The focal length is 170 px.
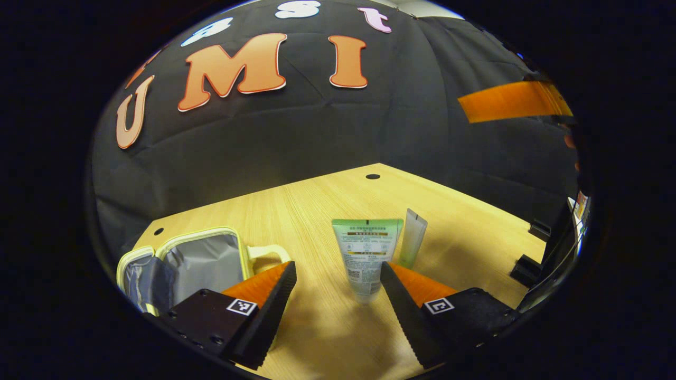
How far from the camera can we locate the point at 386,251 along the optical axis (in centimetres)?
13.5

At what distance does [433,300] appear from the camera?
0.232 feet

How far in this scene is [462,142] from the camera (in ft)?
2.288

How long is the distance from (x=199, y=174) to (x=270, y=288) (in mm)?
607

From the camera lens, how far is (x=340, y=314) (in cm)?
18.3

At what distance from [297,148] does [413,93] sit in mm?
677

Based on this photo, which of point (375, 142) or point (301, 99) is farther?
point (375, 142)

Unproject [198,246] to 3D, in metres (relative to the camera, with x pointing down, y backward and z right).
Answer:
(0.125, -0.247, -0.290)

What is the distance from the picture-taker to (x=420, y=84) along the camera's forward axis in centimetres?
64.5

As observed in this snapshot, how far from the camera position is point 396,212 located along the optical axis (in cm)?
40.0

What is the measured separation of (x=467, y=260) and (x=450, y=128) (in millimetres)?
849

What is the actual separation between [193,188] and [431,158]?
3.909ft

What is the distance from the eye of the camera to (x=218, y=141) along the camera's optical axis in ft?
1.466

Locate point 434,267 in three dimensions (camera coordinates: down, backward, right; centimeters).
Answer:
(14.6, -23.3, 16.9)

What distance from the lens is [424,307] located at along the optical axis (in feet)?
0.208

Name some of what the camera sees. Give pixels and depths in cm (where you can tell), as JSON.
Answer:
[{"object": "wooden table", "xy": [317, 211], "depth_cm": 45.1}, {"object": "green tube", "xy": [366, 253], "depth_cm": 13.6}, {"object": "small suitcase", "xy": [185, 258]}, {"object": "paler tube", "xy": [413, 237]}]

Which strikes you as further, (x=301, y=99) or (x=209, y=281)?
(x=301, y=99)
